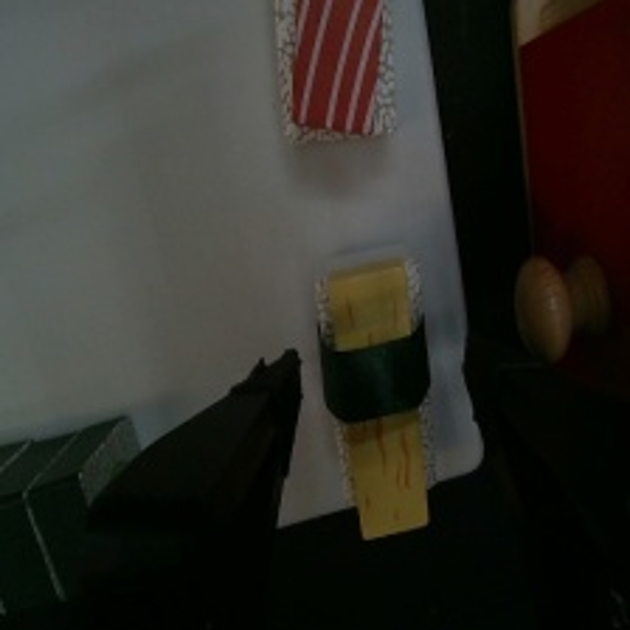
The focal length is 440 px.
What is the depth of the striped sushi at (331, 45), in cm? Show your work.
Actual size ≈ 3.3 cm
Opposite edges: (280, 48), (386, 43)
Apparent size = √((386 − 280)² + (48 − 43)²) = 106 px
Distance from the camera = focal length × actual size / apparent size = 440 × 3.3 / 106 = 13.7 cm
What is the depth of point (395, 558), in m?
0.203
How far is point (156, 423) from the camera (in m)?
0.184
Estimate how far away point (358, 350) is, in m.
0.145
